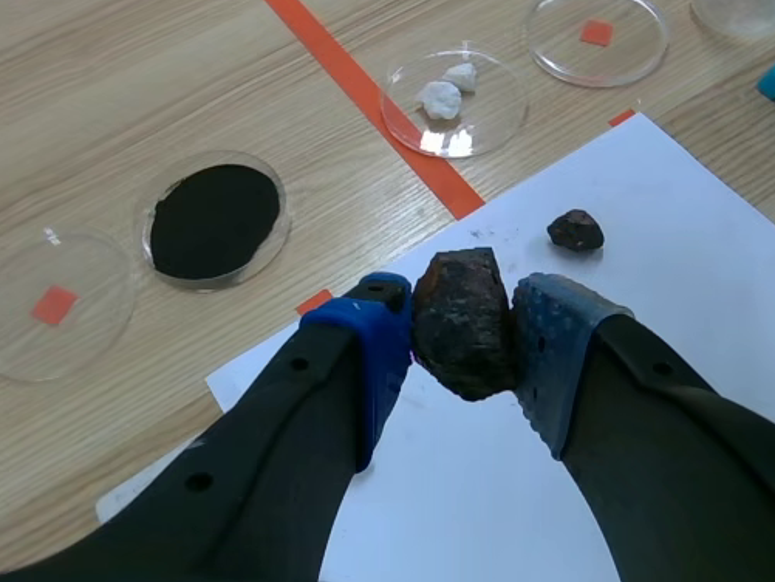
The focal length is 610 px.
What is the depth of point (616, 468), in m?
0.105
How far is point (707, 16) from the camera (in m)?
0.401
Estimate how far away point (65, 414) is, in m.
0.304
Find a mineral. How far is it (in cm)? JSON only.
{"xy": [464, 313], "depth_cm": 13.3}
